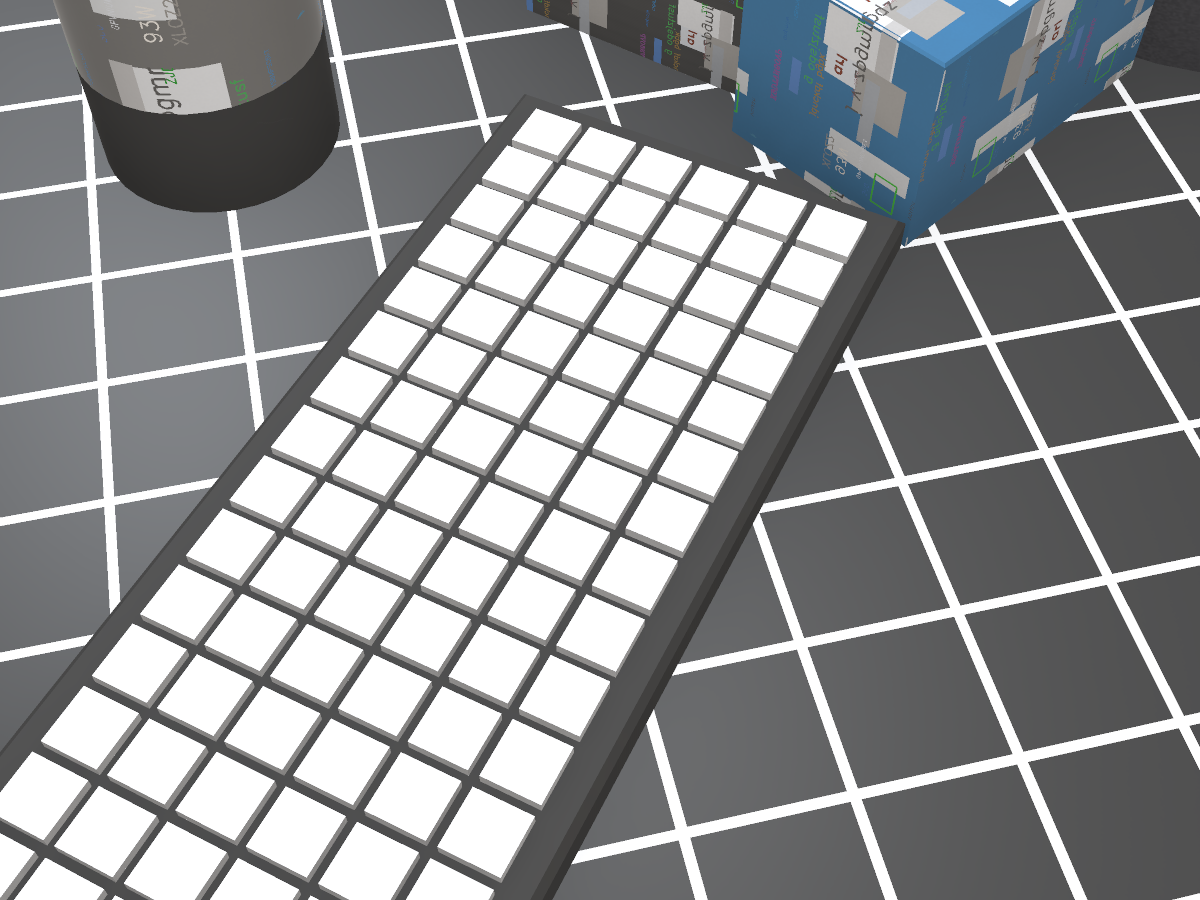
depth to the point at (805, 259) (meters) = 0.45
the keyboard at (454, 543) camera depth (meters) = 0.39
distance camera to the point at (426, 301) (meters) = 0.44
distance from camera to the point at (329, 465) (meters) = 0.41
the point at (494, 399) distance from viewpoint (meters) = 0.42
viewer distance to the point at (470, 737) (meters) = 0.36
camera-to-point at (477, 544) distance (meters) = 0.40
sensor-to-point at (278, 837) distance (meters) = 0.35
